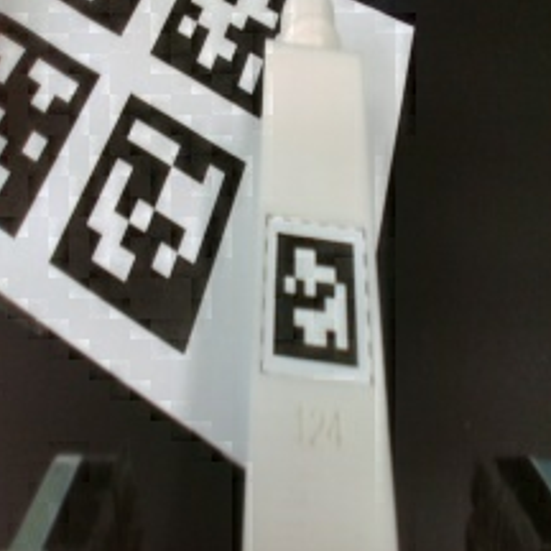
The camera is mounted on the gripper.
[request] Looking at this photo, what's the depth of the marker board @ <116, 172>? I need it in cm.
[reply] Depth: 14.3 centimeters.
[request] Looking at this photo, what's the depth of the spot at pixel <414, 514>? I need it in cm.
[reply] Depth: 11.3 centimeters.
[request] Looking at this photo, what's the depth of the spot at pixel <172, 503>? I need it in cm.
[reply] Depth: 10.9 centimeters.
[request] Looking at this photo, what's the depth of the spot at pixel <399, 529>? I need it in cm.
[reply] Depth: 11.1 centimeters.
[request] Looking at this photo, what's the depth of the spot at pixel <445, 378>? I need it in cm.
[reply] Depth: 12.6 centimeters.
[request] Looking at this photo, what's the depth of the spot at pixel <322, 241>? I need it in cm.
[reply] Depth: 10.2 centimeters.
